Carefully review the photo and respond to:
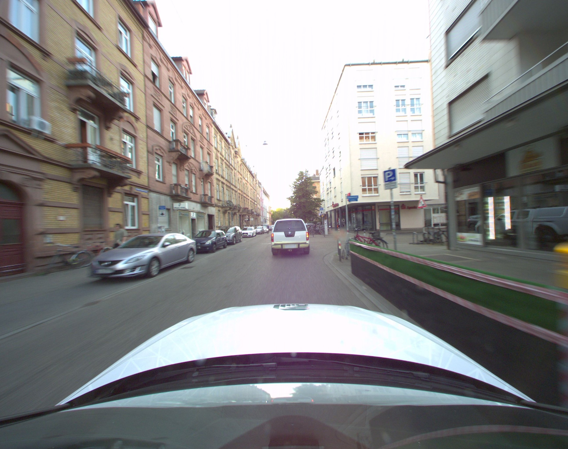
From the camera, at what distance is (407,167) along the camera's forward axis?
8.94 meters

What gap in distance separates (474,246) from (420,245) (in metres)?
3.47

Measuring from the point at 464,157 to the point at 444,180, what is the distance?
173 cm

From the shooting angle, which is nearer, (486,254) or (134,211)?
(486,254)

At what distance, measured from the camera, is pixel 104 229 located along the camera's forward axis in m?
10.8

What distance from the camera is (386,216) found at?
2524cm

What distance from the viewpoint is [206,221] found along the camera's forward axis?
24352mm

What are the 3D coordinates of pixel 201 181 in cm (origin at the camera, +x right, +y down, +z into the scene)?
(-960, -453, 2346)

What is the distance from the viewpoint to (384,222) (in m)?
25.2

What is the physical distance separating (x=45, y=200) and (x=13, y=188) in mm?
850

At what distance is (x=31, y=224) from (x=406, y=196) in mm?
26552

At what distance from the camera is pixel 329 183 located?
3347 centimetres

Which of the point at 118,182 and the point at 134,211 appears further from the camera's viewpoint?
the point at 134,211

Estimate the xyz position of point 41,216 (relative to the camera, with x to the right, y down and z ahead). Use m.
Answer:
(-9.37, -0.23, 8.07)

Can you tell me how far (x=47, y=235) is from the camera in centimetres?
830

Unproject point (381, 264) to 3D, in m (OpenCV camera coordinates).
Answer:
(1.90, 0.83, 4.32)

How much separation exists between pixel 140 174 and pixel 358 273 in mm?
14626

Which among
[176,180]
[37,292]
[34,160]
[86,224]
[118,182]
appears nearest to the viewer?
[37,292]

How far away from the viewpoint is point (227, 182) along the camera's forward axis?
34.1 metres

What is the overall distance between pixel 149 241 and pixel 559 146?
1340cm

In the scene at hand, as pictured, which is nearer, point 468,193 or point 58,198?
point 468,193

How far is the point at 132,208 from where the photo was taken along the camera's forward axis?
13.5 metres

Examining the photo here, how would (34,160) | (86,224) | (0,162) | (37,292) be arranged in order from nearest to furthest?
(37,292), (0,162), (34,160), (86,224)
